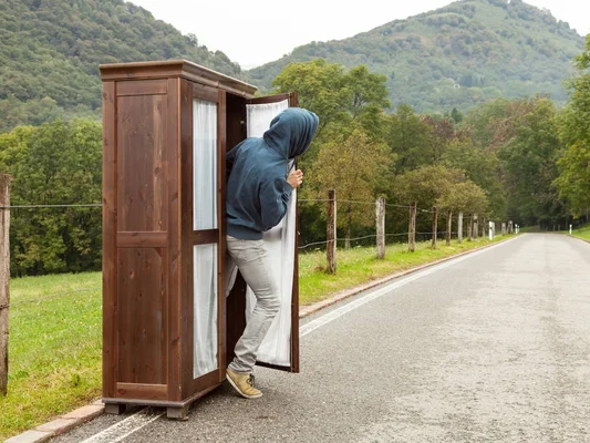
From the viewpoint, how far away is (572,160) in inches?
2391

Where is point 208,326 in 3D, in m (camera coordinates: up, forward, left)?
(-0.75, 4.95, 0.62)

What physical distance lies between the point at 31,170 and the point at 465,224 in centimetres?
3626

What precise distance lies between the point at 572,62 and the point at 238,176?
57.5 metres

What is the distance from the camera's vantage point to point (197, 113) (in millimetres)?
4773

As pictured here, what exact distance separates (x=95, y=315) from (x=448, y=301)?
6385mm

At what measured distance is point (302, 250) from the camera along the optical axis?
4753cm

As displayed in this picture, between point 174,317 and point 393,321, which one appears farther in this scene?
point 393,321

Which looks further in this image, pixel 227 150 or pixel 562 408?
pixel 227 150

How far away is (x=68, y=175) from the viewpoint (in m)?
58.8

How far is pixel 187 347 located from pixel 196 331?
19 centimetres

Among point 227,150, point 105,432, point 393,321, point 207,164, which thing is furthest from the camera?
point 393,321

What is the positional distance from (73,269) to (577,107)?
42853mm

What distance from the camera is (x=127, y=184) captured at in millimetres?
4597

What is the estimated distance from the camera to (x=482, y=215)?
171ft

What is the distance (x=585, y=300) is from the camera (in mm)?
10785

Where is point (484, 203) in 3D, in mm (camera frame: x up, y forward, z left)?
(1362, 51543, -14111)

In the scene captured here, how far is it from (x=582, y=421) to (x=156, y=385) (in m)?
2.80

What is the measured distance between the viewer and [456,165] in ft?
249

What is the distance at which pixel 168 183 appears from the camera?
4515mm

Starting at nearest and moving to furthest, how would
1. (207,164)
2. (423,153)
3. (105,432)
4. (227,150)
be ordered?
(105,432)
(207,164)
(227,150)
(423,153)

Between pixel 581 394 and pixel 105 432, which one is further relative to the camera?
pixel 581 394

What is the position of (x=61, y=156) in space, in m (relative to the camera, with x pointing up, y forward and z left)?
(5.61, 59.83, 20.22)
